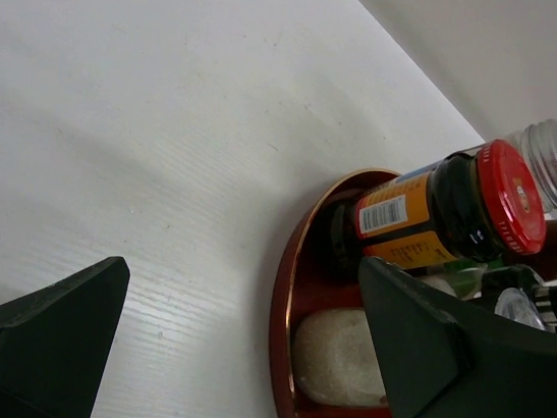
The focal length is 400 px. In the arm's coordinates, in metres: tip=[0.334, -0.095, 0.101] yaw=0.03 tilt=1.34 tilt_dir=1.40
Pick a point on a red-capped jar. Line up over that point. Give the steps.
Red-capped jar: at (470, 206)
Spot straight below the gripper: (140, 300)
Offset right in the picture ≈ 0.124 m
Offset up in the picture ≈ 0.045 m
Picture right, in the arm's axes = (cos(yaw), sin(yaw)) = (cos(0.03), sin(0.03)) = (1.000, 0.030)
Picture up, in the arm's axes = (-sin(yaw), cos(yaw)) = (-0.030, 1.000)
Move = offset right · picture right + offset up · picture up = 0.124 · (1.000, 0.030) + 0.045 · (-0.030, 1.000) = (0.123, 0.049) m
Target = tip + move = (0.334, -0.095) + (0.123, 0.049) = (0.457, -0.046) m
Length of the move = √(0.123² + 0.049²) = 0.132 m
Lined up to begin with (within 0.02 m)? 0.132 ≥ 0.02, so no
